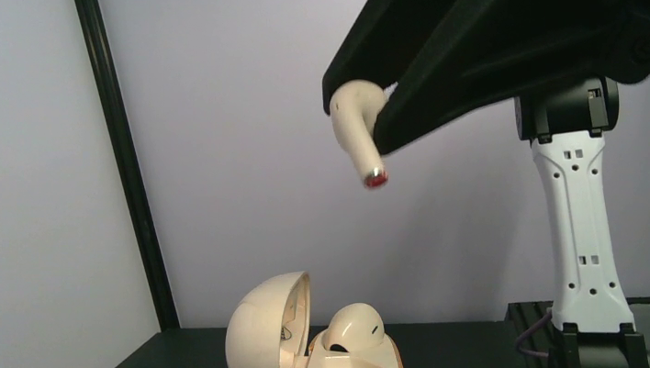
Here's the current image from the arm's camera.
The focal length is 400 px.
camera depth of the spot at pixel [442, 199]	701 mm
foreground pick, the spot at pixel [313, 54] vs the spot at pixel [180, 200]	the spot at pixel [313, 54]
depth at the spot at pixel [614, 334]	352 mm
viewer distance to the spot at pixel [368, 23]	95 mm
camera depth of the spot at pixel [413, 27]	98 mm
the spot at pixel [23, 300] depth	646 mm
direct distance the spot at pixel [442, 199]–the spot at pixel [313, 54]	346 mm
